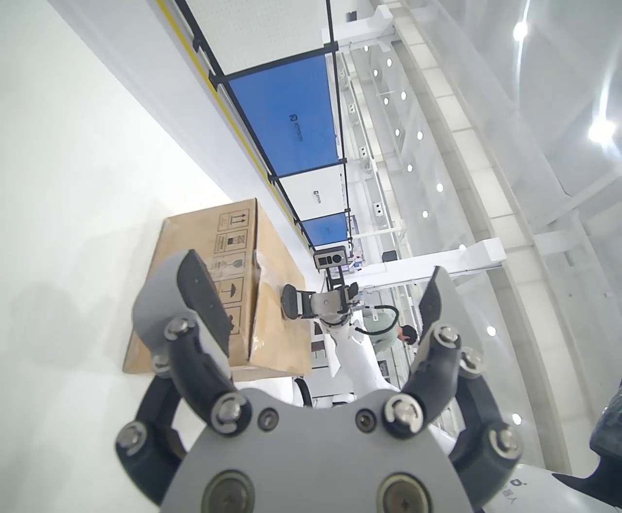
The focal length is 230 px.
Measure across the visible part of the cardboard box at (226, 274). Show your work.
Actual size ~ 30.2 cm
Edge pixels: (189, 213), (288, 375)
Size in the image = sqrt((288 - 189)**2 + (375 - 213)**2) = 190 px
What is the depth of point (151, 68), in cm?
130.3
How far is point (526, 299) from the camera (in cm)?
431.3
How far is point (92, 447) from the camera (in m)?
0.21
